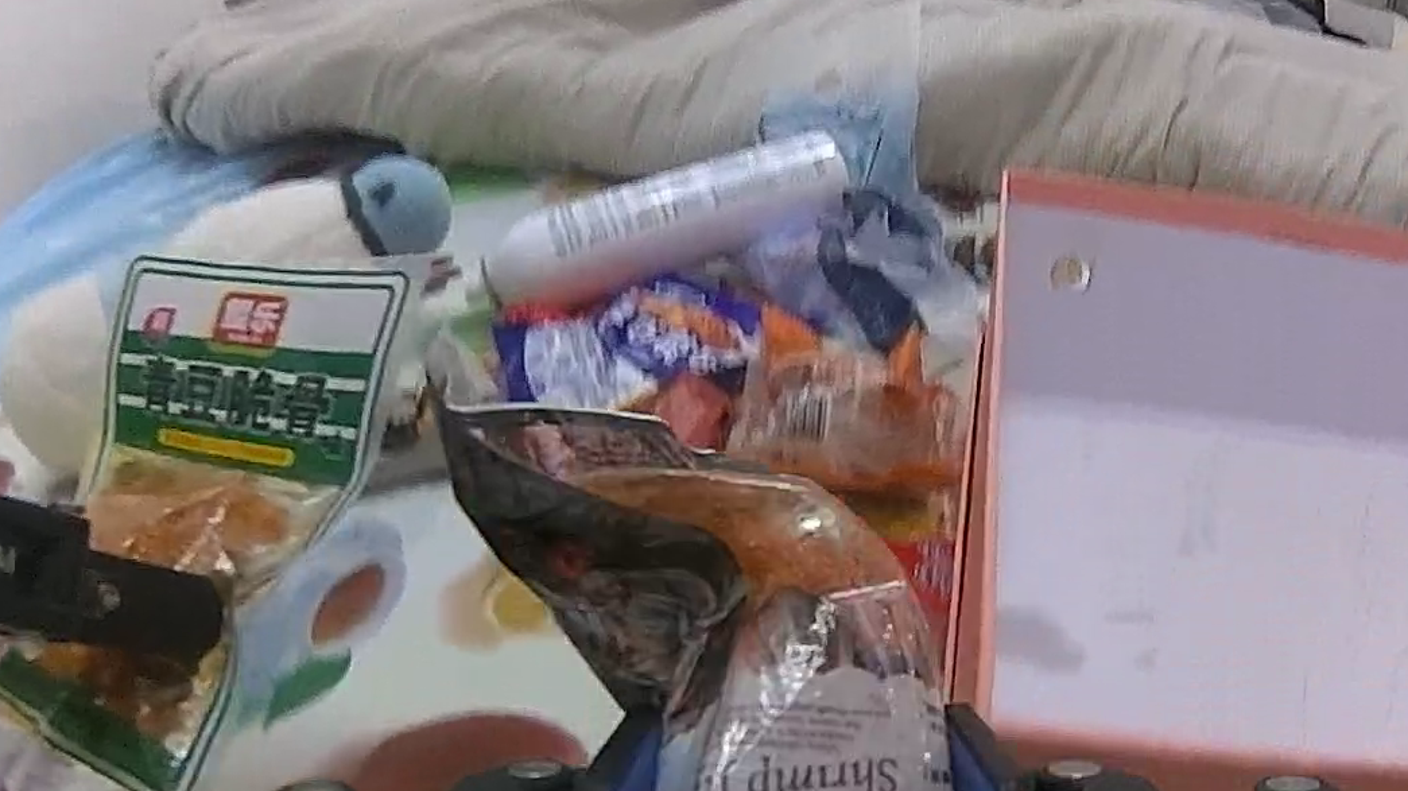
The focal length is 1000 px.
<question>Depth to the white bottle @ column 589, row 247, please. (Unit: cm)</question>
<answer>approx. 54.1 cm</answer>
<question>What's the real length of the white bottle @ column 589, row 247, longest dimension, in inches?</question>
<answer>approx. 8.6 in</answer>
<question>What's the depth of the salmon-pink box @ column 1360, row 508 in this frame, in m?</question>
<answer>approx. 0.425 m</answer>
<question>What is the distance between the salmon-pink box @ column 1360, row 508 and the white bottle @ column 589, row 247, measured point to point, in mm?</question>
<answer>approx. 427 mm</answer>
